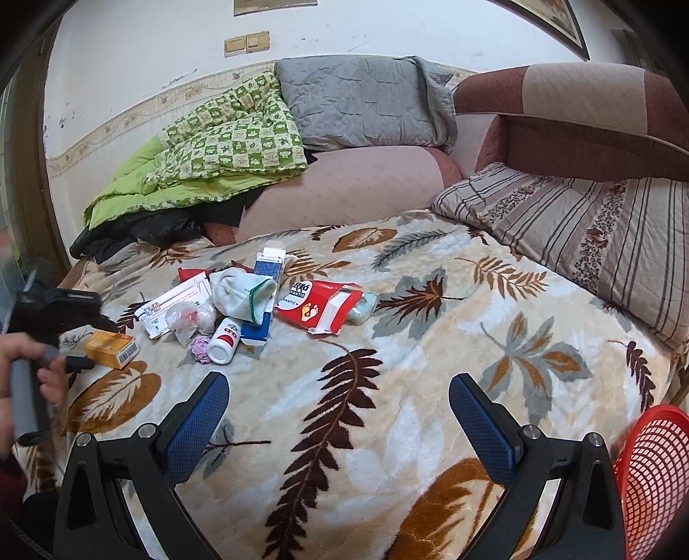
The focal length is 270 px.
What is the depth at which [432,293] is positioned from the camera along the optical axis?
35.5 centimetres

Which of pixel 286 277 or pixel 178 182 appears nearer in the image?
pixel 286 277

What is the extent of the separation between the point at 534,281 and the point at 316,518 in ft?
1.41

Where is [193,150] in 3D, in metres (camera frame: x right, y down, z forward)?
(-0.397, -0.403, 0.558)

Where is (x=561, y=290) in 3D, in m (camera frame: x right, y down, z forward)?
(0.352, -0.013, 0.311)

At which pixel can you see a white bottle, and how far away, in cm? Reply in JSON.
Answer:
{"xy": [224, 340], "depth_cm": 25.8}

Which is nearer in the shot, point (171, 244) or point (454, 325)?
point (454, 325)

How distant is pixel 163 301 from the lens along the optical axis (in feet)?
1.03

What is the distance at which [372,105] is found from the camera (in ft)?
2.20

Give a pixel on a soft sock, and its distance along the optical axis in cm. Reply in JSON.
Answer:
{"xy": [241, 293], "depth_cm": 28.3}

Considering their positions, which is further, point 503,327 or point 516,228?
point 516,228

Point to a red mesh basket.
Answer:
(650, 474)

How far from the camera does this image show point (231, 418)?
202 mm

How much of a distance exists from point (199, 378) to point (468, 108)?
111.0 cm

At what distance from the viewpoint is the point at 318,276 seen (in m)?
0.41

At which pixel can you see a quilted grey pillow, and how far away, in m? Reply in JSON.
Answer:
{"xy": [362, 104], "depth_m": 0.663}

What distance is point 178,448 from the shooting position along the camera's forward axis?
6.0cm

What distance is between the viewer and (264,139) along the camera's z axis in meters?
0.58

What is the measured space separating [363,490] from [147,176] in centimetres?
82.0

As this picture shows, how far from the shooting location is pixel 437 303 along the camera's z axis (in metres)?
0.34

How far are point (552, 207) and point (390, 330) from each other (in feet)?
1.63
